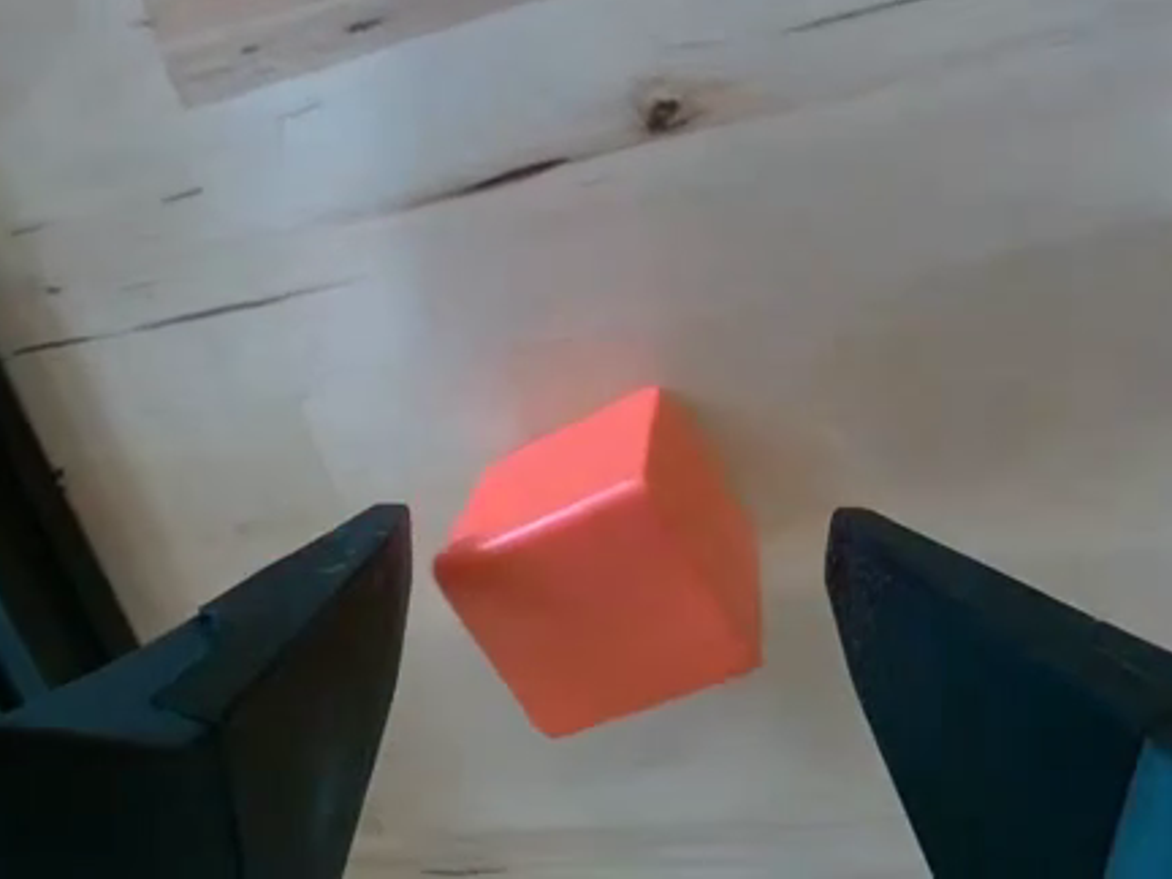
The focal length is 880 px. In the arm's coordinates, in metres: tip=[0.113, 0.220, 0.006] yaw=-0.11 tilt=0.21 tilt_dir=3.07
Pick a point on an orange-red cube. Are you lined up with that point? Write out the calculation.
Orange-red cube: pixel (606, 562)
Going straight down, the gripper lands at: (637, 551)
Gap right in the picture: about -0.002 m
Gap up in the picture: about 0.004 m
Picture right, in the arm's axes = (cos(yaw), sin(yaw)) = (cos(-0.11), sin(-0.11)) = (0.994, -0.110)
Picture up, in the arm's axes = (-sin(yaw), cos(yaw)) = (0.110, 0.994)
Move = gap right * picture right + gap up * picture up = -0.002 * (0.994, -0.110) + 0.004 * (0.110, 0.994) = (-0.002, 0.004) m
New position = tip + move = (0.113, 0.220) + (-0.002, 0.004) = (0.111, 0.224) m
Distance to move = sqrt((-0.002)^2 + 0.004^2) = 0.004 m
Lined up (within 0.02 m)? 0.004 < 0.02, so yes
